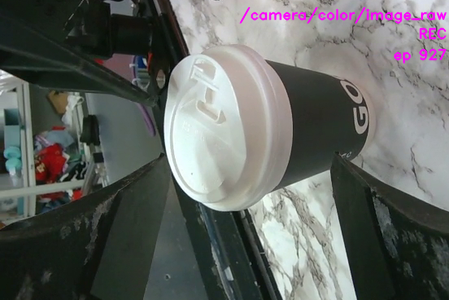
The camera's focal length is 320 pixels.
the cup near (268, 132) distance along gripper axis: 1.0 cm
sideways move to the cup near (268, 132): 0.9 cm to the right
